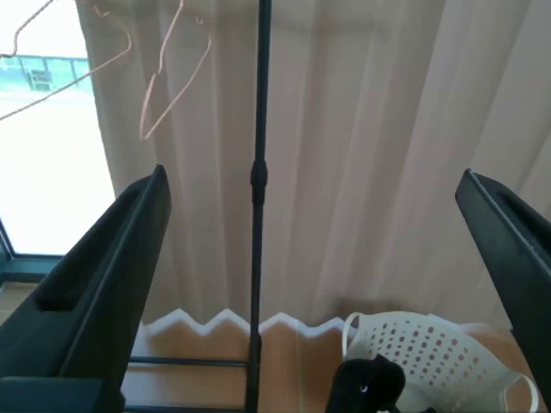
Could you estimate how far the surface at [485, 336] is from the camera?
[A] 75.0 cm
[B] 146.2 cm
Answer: B
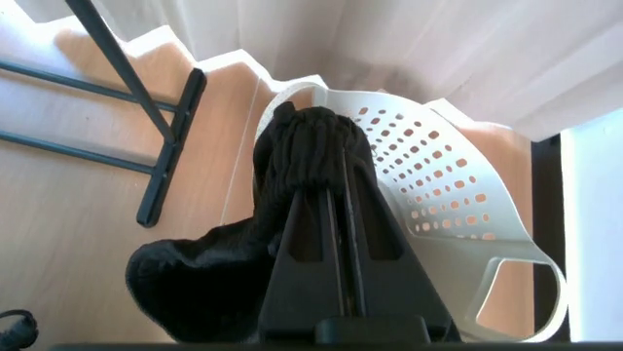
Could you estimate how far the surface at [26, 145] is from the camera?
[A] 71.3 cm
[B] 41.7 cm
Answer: A
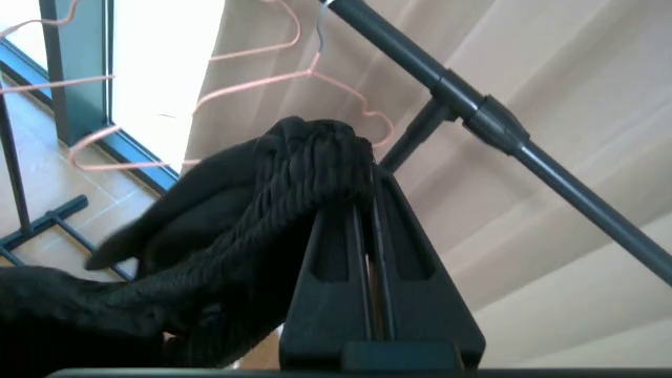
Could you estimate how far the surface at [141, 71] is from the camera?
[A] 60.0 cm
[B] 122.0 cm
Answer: B
